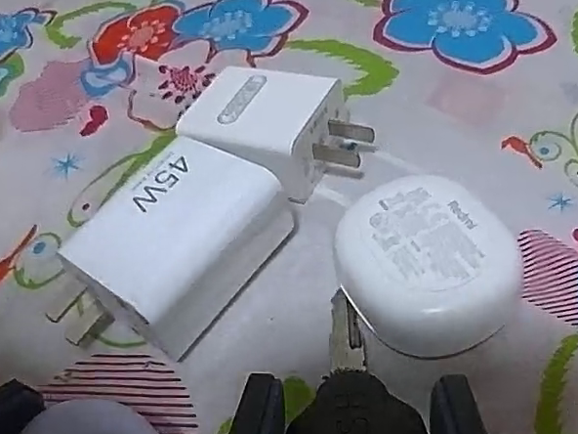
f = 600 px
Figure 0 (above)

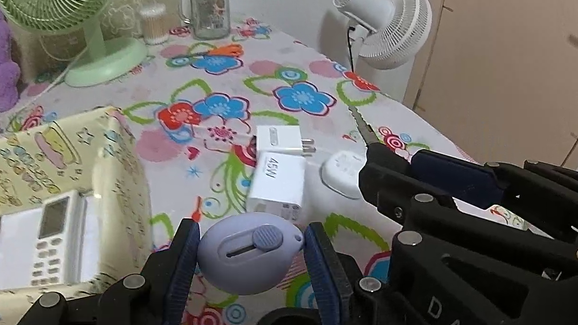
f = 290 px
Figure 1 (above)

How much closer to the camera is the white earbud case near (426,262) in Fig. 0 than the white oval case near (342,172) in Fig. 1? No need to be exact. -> 111 millimetres
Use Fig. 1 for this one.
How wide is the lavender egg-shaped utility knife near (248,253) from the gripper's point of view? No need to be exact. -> 37 millimetres
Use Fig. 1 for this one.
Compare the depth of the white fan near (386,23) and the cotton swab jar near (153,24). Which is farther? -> the white fan
